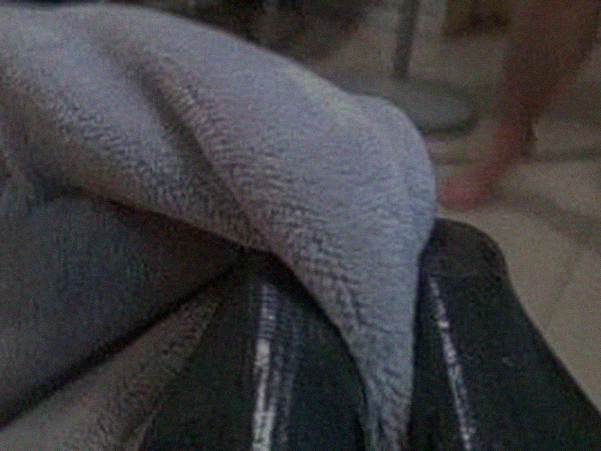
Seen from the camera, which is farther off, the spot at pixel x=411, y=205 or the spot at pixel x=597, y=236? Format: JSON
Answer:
{"answer": "spot at pixel x=597, y=236"}
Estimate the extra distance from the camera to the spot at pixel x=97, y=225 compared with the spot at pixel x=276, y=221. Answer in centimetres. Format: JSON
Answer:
{"answer_cm": 2.4}
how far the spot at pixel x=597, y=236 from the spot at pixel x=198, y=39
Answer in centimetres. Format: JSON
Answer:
{"answer_cm": 143.3}
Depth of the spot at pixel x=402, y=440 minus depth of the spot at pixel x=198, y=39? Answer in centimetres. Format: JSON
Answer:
{"answer_cm": -3.1}
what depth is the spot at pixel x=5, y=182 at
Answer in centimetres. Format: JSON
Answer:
{"answer_cm": 11.0}
